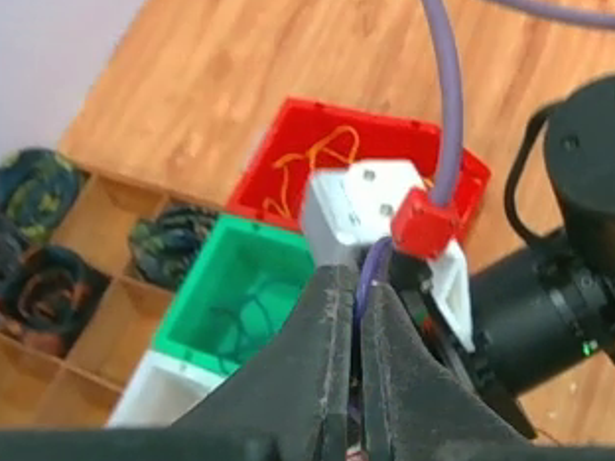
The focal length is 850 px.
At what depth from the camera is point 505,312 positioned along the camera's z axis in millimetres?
350

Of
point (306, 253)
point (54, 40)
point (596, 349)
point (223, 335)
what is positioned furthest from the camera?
point (54, 40)

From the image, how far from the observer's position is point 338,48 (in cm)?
85.0

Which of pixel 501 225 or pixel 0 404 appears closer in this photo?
pixel 501 225

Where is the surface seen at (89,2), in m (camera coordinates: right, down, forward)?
(-0.228, -0.241, 0.901)

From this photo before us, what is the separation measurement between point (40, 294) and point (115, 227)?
4.15 inches

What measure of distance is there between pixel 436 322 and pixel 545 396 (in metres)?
0.334

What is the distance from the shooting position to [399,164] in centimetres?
32.6

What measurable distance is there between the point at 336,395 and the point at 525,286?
27.1 cm

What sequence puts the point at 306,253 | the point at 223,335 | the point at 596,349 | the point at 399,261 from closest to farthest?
the point at 399,261
the point at 596,349
the point at 306,253
the point at 223,335

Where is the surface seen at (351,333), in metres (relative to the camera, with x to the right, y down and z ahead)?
(0.006, 0.014, 0.117)

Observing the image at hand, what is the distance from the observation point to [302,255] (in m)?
0.661

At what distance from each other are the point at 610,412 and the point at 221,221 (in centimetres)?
32.7

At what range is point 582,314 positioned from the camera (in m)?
0.343

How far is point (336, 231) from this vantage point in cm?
30.2

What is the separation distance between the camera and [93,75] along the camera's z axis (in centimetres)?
93.1

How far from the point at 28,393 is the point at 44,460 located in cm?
76.8

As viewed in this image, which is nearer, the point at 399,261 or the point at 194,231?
the point at 399,261

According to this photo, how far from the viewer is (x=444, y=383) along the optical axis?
9.6 centimetres

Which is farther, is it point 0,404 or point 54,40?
point 54,40

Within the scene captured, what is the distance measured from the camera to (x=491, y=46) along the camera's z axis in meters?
0.792

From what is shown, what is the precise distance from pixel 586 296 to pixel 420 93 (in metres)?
0.475

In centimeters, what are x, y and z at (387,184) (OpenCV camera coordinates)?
(3.0, -1.8, 31.7)
